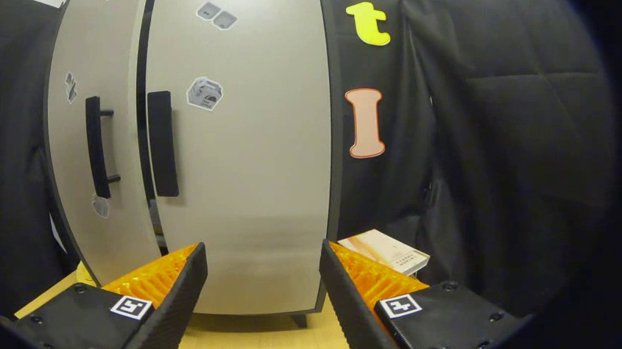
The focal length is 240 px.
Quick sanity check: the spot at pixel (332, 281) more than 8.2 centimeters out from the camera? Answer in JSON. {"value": true}
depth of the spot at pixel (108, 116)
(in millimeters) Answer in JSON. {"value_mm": 209}
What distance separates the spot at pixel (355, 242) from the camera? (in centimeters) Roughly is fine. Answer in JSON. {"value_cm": 72}
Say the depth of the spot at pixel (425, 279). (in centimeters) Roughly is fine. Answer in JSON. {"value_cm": 88}
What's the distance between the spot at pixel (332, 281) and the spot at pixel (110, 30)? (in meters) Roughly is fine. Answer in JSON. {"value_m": 0.40}
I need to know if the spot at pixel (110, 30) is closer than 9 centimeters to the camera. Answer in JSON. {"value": false}
